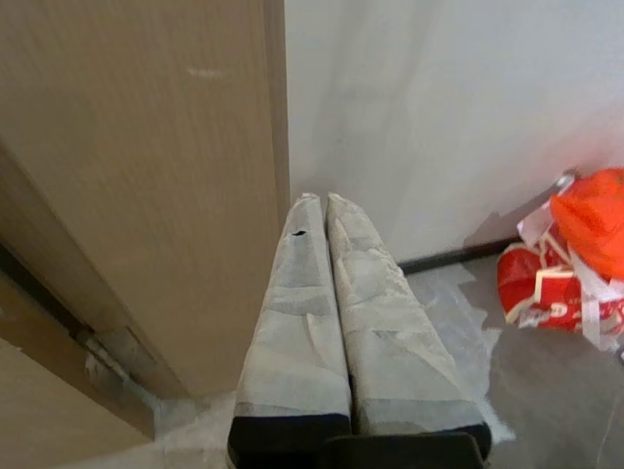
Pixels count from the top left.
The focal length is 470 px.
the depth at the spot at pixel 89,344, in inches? I'd estimate 22.0in.
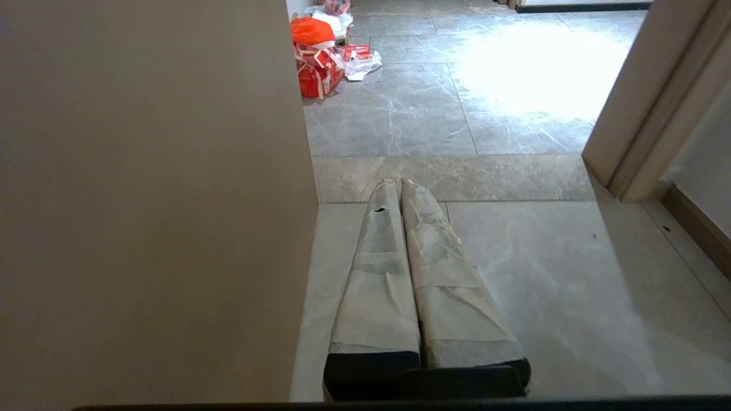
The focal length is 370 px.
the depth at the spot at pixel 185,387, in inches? I'd estimate 14.1in.
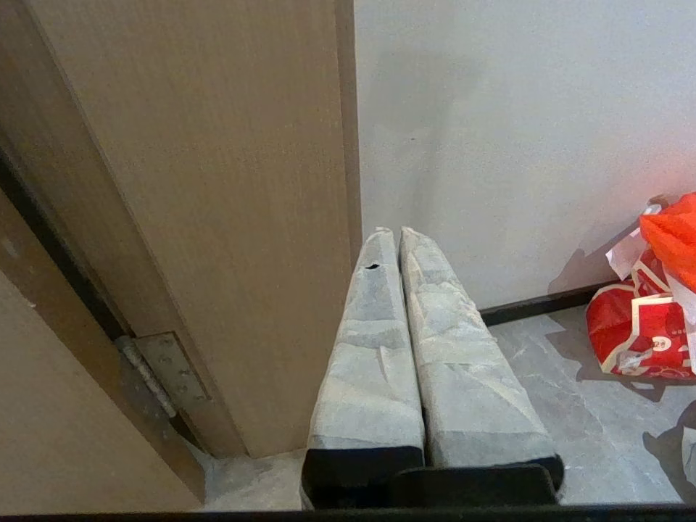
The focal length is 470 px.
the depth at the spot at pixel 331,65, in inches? I'd estimate 12.9in.
